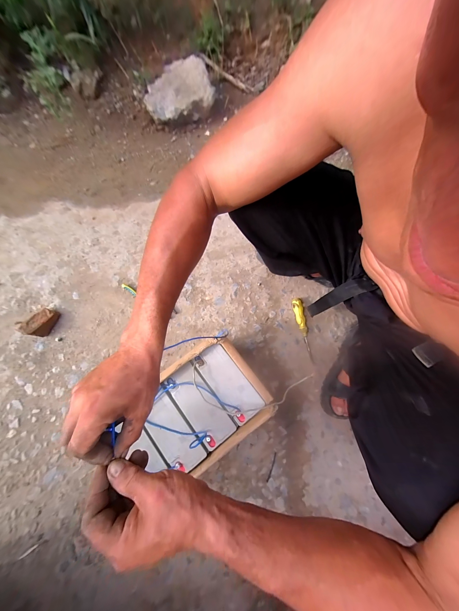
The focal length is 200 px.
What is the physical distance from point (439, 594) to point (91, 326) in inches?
31.75

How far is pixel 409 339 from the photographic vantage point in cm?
33.3

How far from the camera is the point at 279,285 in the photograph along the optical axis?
679 millimetres

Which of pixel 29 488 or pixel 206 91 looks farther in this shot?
pixel 206 91

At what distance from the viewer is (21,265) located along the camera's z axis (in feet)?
2.270

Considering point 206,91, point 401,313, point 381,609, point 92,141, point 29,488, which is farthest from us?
point 92,141

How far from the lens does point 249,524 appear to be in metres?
0.213

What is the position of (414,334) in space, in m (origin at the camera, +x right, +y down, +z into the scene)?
(0.303, 0.047, 0.331)

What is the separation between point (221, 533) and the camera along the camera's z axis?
19.7 centimetres

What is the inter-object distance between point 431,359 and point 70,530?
36.26 inches

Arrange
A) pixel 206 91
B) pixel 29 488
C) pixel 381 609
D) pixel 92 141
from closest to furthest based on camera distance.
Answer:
1. pixel 381 609
2. pixel 29 488
3. pixel 206 91
4. pixel 92 141

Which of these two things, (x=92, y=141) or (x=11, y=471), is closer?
(x=11, y=471)

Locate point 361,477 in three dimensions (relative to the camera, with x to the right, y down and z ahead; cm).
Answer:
(36.3, 47.3, 55.6)

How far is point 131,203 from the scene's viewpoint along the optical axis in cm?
74.1

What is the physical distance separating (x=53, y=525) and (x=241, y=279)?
85.9 centimetres

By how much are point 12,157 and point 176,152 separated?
0.615 meters

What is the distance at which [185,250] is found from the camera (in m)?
0.278

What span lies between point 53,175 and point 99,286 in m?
0.496

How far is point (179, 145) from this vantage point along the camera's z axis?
0.792 metres

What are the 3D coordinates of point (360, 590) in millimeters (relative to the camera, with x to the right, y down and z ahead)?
(118, 258, 183)

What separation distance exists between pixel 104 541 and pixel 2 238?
97.4cm

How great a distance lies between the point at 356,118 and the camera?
0.165 m

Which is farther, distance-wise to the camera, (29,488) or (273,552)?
(29,488)
